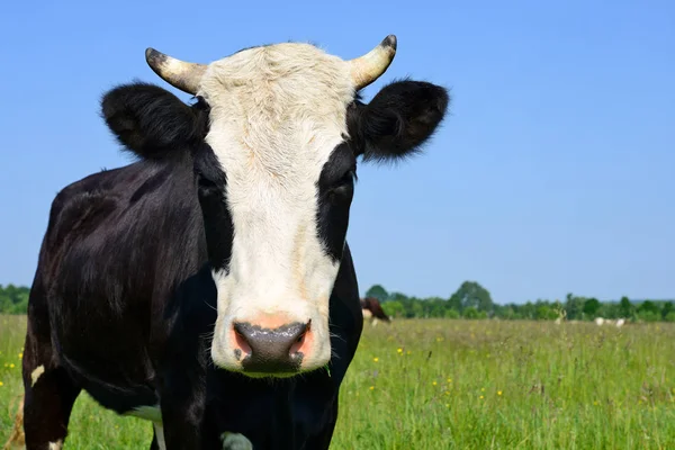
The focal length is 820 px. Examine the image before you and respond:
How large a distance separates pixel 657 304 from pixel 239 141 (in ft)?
165

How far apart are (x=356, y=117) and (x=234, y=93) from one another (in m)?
0.61

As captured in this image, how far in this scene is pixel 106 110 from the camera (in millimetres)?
4309

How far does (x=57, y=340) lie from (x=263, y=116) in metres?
3.36

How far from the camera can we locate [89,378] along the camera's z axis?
586 centimetres

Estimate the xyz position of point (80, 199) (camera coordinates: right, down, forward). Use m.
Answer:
(-2.10, -0.21, 6.70)

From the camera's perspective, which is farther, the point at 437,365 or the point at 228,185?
the point at 437,365

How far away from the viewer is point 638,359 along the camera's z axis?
991 centimetres

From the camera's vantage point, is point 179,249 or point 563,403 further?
point 563,403

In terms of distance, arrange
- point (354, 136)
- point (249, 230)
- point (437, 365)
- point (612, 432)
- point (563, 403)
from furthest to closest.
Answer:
1. point (437, 365)
2. point (563, 403)
3. point (612, 432)
4. point (354, 136)
5. point (249, 230)

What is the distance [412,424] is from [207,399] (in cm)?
222

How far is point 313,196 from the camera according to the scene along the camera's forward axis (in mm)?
3484

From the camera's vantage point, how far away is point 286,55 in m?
4.12

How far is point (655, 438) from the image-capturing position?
5.57 metres

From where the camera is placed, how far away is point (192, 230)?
444 cm

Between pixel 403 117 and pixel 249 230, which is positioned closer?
pixel 249 230

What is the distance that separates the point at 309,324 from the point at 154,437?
3.34 metres

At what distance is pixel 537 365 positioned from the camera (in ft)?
29.9

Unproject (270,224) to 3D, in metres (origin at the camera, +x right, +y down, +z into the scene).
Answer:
(-0.28, 0.00, 3.37)

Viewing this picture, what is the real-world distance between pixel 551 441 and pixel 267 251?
9.92 ft

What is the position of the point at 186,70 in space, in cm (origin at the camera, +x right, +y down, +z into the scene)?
(-78, -79, 421)

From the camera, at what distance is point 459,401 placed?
664 centimetres

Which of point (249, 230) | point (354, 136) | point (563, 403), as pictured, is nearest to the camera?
point (249, 230)
